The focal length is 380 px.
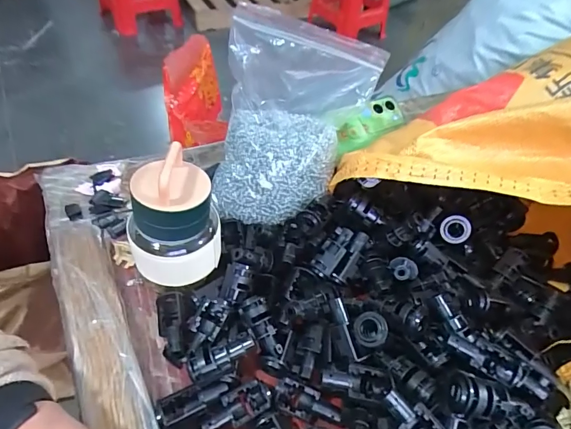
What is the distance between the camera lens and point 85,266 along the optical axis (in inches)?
13.83

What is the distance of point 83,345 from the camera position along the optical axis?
304 mm

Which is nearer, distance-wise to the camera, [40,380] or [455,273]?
[40,380]

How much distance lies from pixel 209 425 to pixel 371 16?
7.851ft

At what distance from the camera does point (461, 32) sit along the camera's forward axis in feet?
3.024

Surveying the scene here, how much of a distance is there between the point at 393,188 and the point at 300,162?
0.390 feet

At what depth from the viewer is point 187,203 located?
0.288 meters

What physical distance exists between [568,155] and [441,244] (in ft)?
0.423

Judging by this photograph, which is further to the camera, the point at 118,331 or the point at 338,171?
the point at 338,171

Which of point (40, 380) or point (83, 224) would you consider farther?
point (83, 224)

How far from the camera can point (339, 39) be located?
386mm

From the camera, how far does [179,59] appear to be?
0.743 m

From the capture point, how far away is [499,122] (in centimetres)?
32.3

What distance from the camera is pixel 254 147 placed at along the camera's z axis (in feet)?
1.199

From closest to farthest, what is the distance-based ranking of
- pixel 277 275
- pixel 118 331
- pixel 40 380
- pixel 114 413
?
1. pixel 40 380
2. pixel 114 413
3. pixel 118 331
4. pixel 277 275

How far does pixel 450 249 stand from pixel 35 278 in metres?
0.560

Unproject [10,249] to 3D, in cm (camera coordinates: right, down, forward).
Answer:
(-53.0, 6.8, 73.7)

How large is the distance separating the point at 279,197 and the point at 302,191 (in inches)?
0.96

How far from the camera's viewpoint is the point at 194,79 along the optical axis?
733 millimetres

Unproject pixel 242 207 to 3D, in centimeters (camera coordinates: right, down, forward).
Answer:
(-4.3, -0.7, 38.1)

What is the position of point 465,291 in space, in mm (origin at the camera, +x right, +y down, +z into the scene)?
(173, 74, 366)

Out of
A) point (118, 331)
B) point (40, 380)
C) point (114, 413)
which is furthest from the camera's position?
point (118, 331)

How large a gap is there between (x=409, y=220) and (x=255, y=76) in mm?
209
